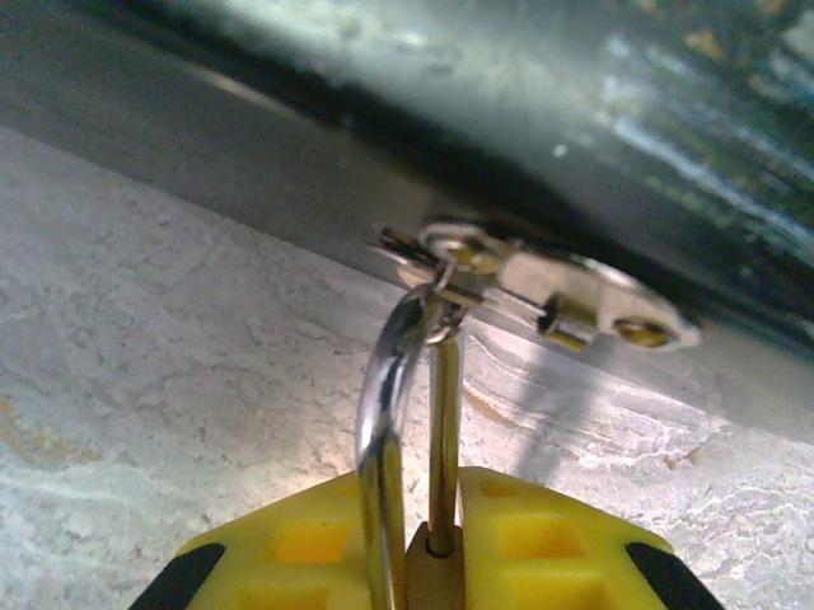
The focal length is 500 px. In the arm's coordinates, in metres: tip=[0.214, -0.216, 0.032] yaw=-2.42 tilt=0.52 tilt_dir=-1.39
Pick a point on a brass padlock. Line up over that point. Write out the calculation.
Brass padlock: pixel (435, 578)
Spot straight below the gripper: (420, 493)
Gap right in the picture ≈ -0.002 m
Gap up in the picture ≈ -0.007 m
Picture right, in the arm's axes = (cos(yaw), sin(yaw)) = (cos(-2.42), sin(-2.42)) = (-0.751, -0.661)
Picture up, in the arm's axes = (-sin(yaw), cos(yaw)) = (0.661, -0.751)
Move = gap right · picture right + gap up · picture up = -0.002 · (-0.751, -0.661) + (-0.007) · (0.661, -0.751) = (-0.003, 0.007) m
Goal = tip + move = (0.214, -0.216) + (-0.003, 0.007) = (0.211, -0.209) m
Length of the move = √((-0.003)² + 0.007²) = 0.008 m
Lined up already (within 0.02 m)? 0.008 < 0.02, so yes
